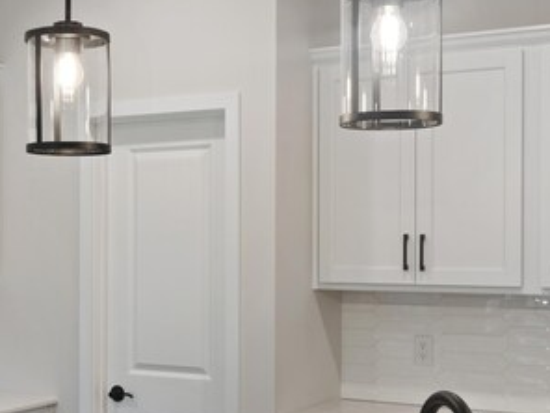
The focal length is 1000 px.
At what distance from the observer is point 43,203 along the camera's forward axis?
13.7ft

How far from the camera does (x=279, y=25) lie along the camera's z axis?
3742mm

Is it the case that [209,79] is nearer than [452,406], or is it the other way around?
[452,406]

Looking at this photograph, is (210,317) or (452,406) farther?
(210,317)

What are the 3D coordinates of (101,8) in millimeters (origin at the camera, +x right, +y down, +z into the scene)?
(-705, -801, 4060)

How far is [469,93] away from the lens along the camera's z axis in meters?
3.75

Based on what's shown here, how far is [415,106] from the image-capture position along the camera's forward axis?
1.76 m

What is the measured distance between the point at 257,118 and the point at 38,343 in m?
1.36

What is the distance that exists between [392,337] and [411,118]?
2.55 m

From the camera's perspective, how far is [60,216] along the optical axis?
4.12 m

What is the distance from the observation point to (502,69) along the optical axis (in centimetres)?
371

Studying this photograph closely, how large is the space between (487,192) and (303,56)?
2.86 ft

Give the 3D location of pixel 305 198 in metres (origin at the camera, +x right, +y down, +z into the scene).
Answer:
(0.12, -0.03, 3.94)

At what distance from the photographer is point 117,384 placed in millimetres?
4012

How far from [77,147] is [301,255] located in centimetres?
201

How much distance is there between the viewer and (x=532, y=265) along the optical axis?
11.9 feet

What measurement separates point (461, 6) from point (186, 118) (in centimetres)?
118

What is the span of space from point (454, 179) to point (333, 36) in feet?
2.69

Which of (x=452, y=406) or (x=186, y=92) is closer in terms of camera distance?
(x=452, y=406)

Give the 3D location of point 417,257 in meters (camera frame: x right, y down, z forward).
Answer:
(0.52, 0.19, 3.78)

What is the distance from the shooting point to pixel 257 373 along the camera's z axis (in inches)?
145
